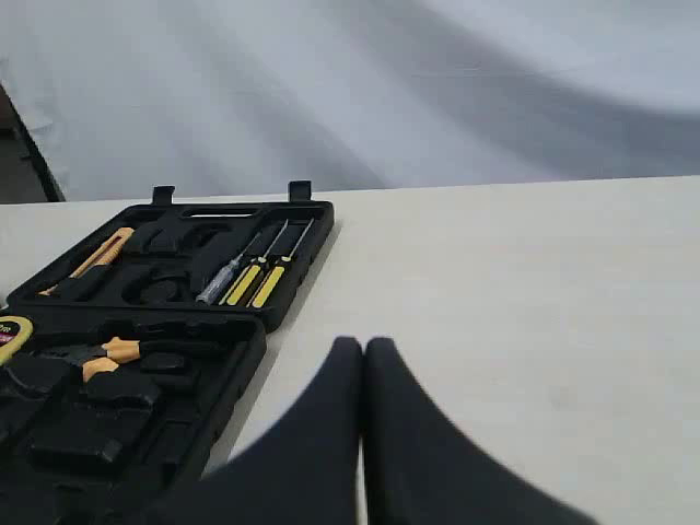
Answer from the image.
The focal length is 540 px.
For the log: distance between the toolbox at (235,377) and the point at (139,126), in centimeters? 65.7 centimeters
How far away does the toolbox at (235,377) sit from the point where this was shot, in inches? 14.5 inches
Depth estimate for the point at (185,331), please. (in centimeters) 42.3 centimeters
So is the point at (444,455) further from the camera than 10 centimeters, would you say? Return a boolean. false
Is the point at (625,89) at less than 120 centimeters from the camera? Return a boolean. true
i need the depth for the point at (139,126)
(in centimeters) 89.7 centimeters
